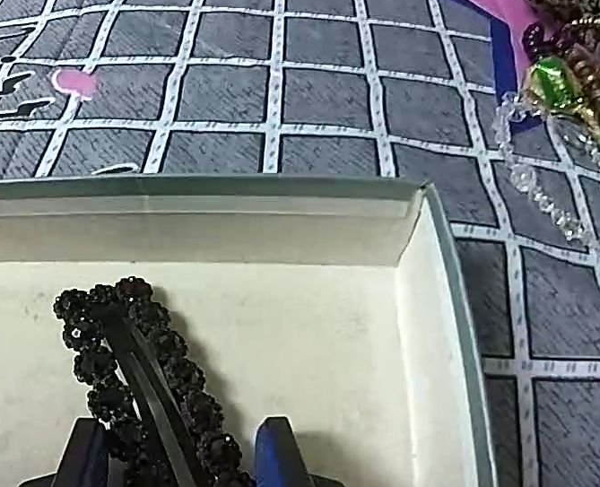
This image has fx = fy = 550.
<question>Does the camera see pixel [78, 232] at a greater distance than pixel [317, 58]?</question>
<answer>No</answer>
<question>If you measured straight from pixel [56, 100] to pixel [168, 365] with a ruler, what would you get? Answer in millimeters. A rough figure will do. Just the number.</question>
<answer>133</answer>
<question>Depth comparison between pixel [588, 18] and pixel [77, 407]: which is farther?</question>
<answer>pixel [588, 18]</answer>
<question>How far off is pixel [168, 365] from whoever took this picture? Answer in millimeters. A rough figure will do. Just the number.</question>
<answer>129</answer>
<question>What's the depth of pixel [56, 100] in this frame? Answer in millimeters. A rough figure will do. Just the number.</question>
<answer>203</answer>
